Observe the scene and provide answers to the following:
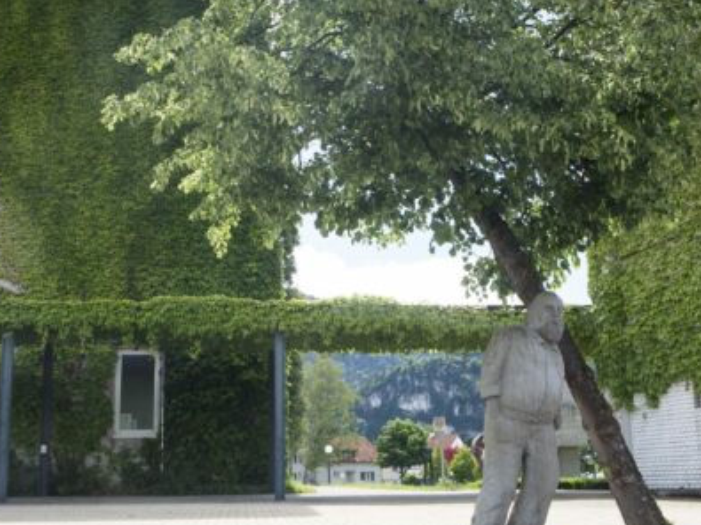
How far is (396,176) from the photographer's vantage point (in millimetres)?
7673

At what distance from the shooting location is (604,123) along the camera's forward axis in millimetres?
6868

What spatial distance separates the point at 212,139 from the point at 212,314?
39.0ft

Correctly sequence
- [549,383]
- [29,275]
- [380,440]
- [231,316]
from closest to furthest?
1. [549,383]
2. [231,316]
3. [29,275]
4. [380,440]

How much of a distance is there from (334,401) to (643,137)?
60.9 meters

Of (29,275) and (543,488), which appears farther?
(29,275)

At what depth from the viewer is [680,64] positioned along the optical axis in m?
7.08

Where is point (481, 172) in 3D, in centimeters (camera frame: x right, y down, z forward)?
(113, -77, 795)

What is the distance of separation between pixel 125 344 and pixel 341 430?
48956 millimetres

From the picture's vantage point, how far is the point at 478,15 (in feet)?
22.2

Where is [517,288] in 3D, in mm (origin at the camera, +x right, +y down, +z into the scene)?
(1505, 233, 8328)

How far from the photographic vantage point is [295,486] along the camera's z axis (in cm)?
2658

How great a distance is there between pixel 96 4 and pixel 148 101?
1916cm

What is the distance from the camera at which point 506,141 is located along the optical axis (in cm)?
736

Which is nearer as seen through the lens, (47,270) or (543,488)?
(543,488)

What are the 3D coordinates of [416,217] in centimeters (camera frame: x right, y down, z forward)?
(61, -42, 865)

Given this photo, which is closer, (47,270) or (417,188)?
(417,188)

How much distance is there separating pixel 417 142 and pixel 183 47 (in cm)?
200

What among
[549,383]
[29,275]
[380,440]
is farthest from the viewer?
[380,440]

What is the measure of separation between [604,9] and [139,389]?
1790 centimetres

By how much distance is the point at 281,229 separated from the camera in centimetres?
844

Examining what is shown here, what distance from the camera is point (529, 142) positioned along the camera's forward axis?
7021 millimetres

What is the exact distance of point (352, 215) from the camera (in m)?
8.25
